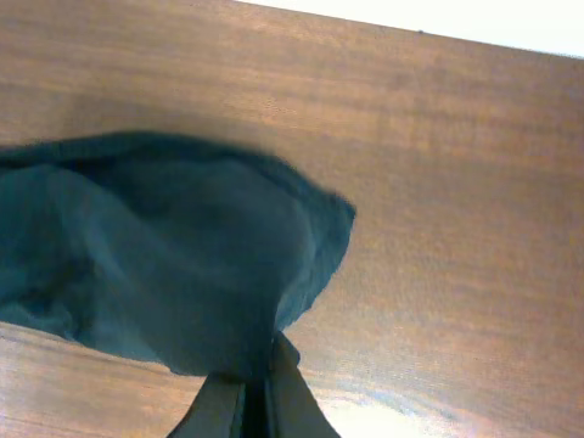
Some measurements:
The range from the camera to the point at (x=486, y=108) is 47.4 centimetres.
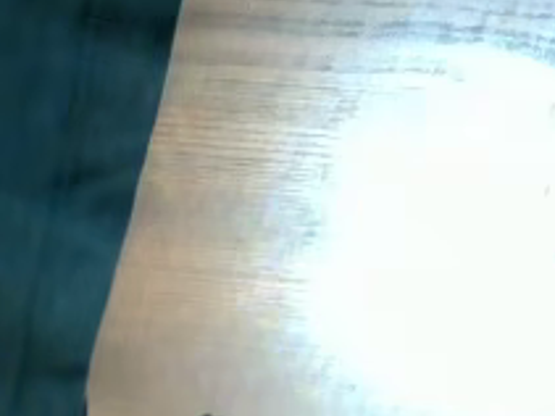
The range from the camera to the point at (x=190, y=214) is 26.0 centimetres.
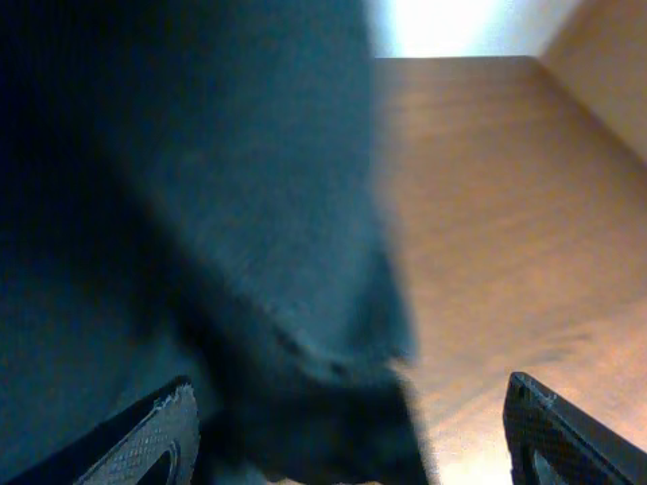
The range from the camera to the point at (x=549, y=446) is 7.3 centimetres.
